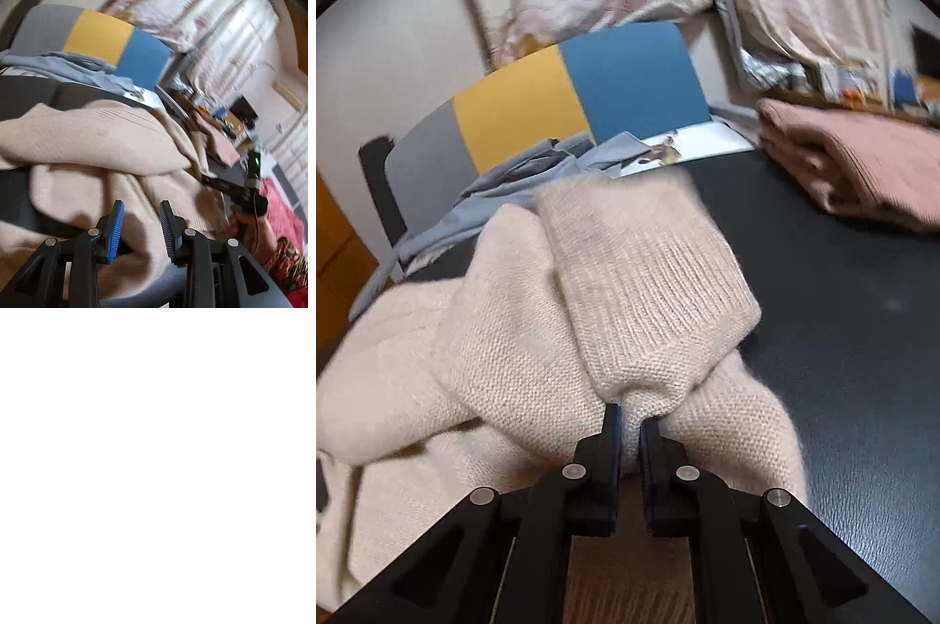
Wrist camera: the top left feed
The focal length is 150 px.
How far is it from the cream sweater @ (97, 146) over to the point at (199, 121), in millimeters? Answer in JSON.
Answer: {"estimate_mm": 549}
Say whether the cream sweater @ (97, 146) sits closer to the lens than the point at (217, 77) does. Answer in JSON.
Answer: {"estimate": true}
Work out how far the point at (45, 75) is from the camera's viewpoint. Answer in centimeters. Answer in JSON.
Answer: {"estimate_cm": 47.8}
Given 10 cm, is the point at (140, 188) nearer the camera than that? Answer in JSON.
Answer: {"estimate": false}
